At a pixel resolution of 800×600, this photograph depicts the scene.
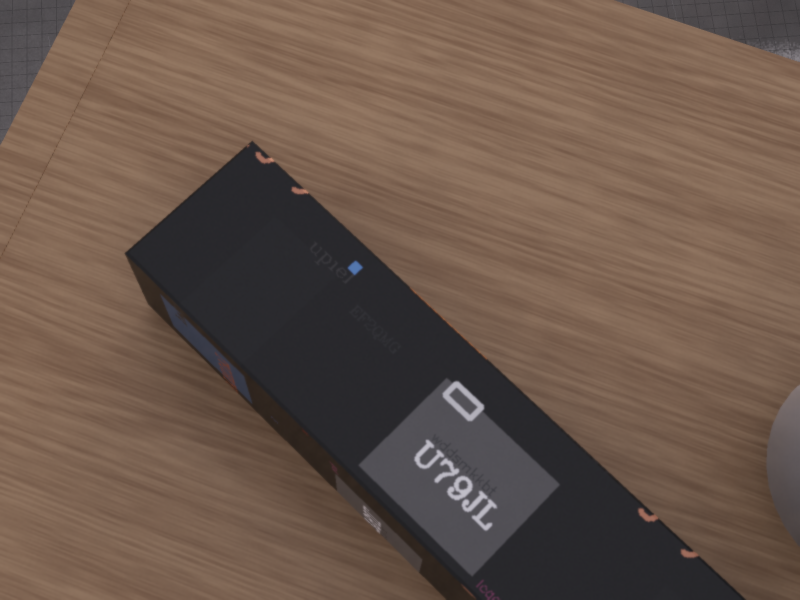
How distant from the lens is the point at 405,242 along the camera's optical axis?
0.394 metres

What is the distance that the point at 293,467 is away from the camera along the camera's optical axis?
372 mm

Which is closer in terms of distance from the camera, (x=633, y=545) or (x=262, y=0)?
(x=633, y=545)

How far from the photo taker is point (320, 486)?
1.217ft

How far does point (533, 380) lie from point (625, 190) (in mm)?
64

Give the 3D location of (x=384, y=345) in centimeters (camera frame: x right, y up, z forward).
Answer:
(-0.4, -1.1, 34.1)

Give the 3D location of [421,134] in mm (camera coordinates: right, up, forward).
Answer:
(6, 48, 406)

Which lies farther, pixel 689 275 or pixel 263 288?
pixel 689 275

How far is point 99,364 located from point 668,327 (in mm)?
158

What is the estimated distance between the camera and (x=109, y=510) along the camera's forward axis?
36.8 cm

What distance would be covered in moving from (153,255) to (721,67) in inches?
7.13

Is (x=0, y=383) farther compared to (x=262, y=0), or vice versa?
(x=262, y=0)

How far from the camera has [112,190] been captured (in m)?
0.398

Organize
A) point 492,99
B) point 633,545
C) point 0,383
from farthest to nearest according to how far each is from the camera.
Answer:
1. point 492,99
2. point 0,383
3. point 633,545

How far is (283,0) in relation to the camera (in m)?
0.419

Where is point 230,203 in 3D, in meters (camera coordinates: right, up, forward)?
(-0.043, 0.024, 0.352)

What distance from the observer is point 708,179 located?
403mm

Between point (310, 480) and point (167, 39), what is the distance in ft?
0.461

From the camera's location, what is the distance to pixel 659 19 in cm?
42.0

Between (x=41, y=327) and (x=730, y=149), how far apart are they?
0.668 ft

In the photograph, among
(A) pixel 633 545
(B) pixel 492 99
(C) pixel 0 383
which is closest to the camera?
(A) pixel 633 545

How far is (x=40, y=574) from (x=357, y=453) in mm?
95

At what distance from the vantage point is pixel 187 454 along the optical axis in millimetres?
373
